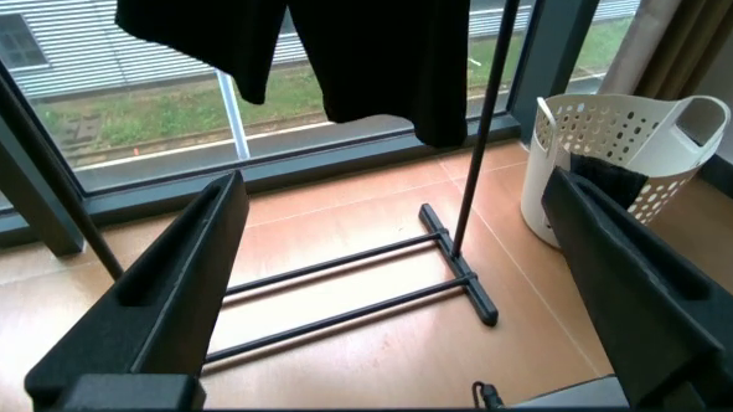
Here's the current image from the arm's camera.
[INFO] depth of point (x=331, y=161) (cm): 129.5
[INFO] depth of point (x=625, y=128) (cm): 116.4
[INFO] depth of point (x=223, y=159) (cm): 123.0
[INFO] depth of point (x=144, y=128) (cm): 111.9
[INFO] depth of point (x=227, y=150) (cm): 122.1
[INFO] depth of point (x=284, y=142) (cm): 129.5
